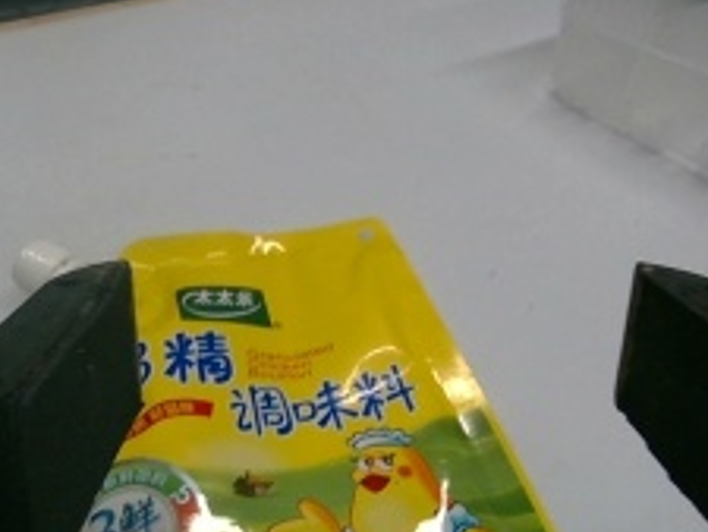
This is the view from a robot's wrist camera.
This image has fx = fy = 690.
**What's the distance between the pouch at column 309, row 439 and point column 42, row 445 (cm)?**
It comes to 14.5 cm.

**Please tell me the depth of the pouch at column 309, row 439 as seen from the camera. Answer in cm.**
Roughly 20.5 cm.

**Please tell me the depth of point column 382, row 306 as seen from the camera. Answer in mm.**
255 mm.

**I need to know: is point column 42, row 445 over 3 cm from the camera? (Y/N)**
Y.

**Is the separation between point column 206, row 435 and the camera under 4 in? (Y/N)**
N.

